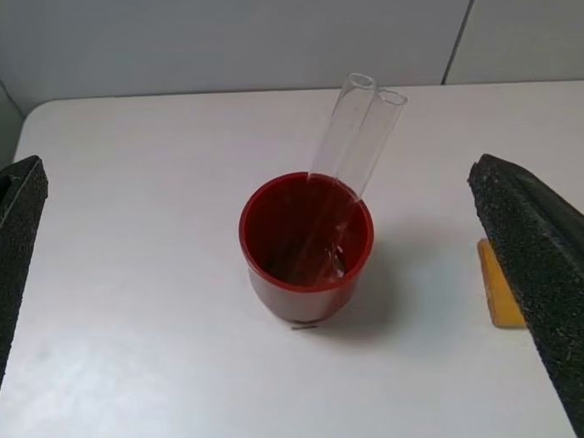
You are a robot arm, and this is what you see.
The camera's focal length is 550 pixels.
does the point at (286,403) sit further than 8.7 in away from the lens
Yep

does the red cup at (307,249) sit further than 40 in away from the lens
Nope

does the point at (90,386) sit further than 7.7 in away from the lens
Yep

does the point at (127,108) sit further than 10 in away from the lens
Yep

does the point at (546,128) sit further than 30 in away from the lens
Nope

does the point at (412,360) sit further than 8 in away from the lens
Yep

